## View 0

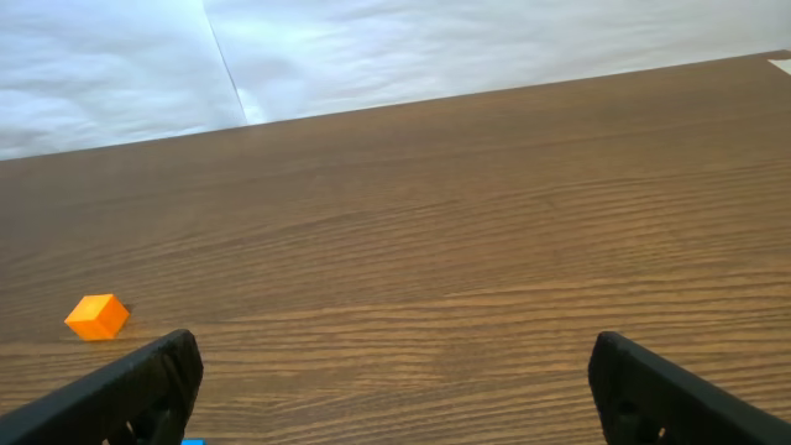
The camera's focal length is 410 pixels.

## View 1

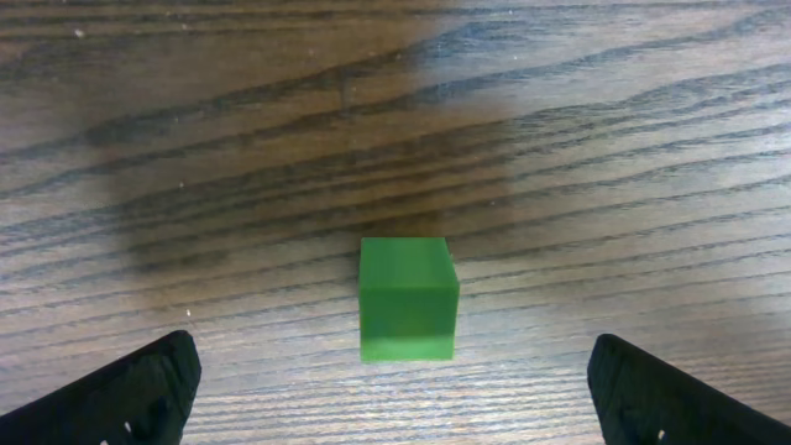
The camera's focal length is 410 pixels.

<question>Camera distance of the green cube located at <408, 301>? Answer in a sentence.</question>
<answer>The depth of the green cube located at <408, 301> is 10.4 centimetres.</answer>
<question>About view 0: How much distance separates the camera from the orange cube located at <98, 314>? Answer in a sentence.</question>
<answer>The orange cube located at <98, 314> is at a depth of 31.7 centimetres.</answer>
